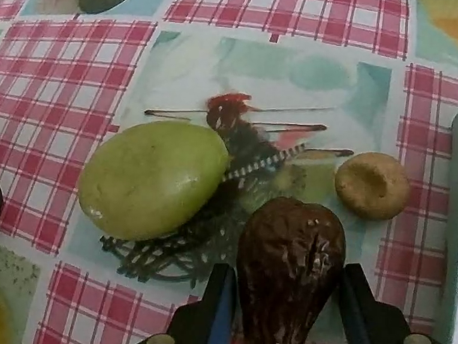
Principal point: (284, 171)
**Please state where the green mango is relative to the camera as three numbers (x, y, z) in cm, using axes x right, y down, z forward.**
(-4.0, 0.0, 10.9)

